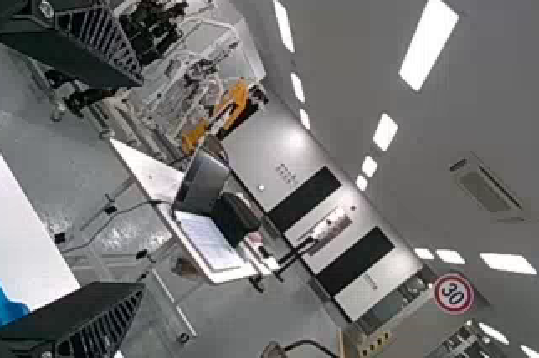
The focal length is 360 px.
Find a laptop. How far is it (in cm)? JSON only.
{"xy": [206, 176], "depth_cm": 131.7}
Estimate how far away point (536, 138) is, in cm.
270.5
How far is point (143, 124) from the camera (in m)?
4.878
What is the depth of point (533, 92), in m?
2.429
